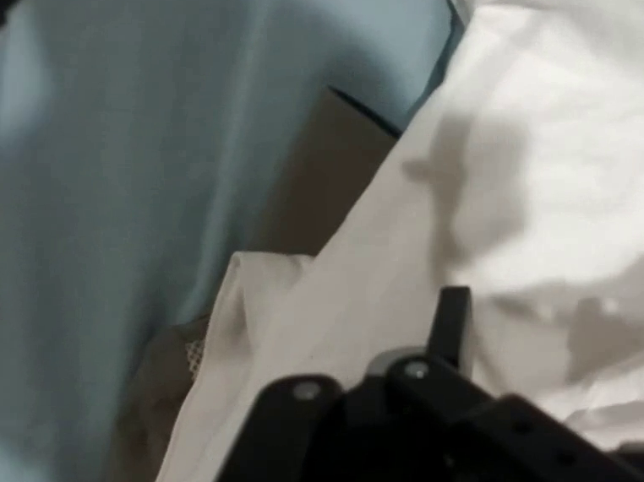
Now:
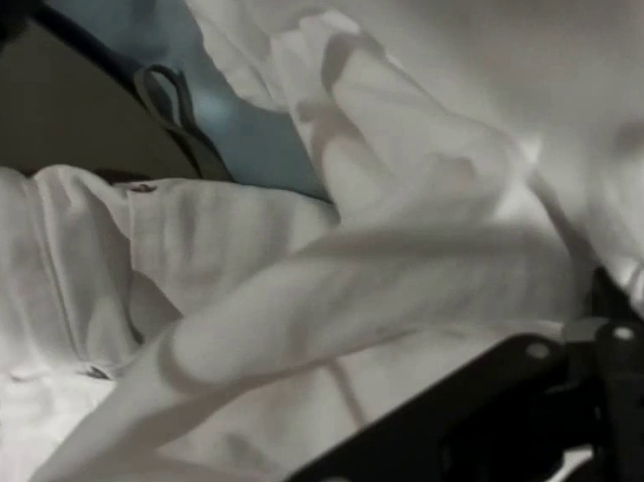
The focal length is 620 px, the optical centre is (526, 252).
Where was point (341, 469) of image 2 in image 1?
on the gripper
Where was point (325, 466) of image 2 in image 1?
on the gripper
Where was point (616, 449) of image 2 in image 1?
on the gripper
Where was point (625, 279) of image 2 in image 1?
moved
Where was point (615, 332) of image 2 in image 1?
on the gripper
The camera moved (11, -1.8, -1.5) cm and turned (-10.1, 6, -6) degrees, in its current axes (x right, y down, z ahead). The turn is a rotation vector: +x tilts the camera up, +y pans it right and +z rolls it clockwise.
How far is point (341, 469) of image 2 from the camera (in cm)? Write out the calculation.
In image 1: it moves with the camera, so can't triangulate
Depth by eye ≈ 9.0 cm
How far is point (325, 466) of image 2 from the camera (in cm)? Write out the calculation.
In image 1: it moves with the camera, so can't triangulate
Depth by eye ≈ 9.1 cm
